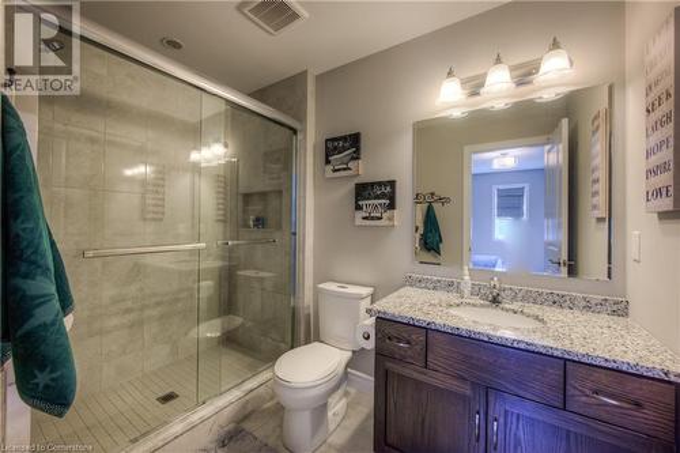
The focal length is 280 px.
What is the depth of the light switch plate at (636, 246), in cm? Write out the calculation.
Opposite edges: (635, 230), (636, 262)
Actual span: about 13.4 cm
Span in the image = sqrt((636 - 635)^2 + (262 - 230)^2) = 32 px
Depth = focal length * actual span / span in the image = 280 * 13.4 / 32 = 117.2 cm
